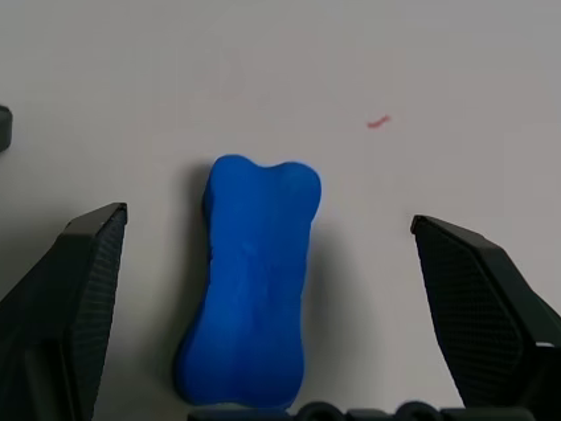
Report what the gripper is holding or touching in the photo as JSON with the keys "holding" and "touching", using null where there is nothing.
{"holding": null, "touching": null}
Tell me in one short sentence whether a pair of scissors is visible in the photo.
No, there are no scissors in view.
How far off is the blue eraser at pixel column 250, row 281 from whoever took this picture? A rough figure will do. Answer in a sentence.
Measured from the camera, the blue eraser at pixel column 250, row 281 is 15cm away.
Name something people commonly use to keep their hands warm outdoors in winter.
Gloves or mittens
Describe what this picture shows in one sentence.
A blue, bone-shaped object that looks like an eraser lies on a pale surface with a small red mark, between the open black fingers of a gripper.
